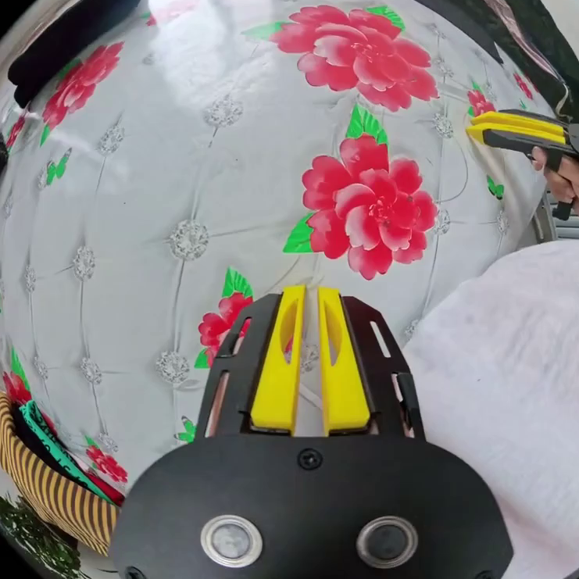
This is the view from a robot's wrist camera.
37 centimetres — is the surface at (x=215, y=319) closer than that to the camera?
yes
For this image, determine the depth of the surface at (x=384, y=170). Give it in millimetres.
Estimated at 195 millimetres.
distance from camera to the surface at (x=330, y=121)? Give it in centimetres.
I'd say 18.4 centimetres.
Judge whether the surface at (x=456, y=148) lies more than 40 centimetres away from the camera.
no
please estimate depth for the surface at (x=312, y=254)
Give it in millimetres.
That's 204 millimetres.
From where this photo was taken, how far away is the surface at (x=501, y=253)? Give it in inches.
The depth is 8.5 inches.
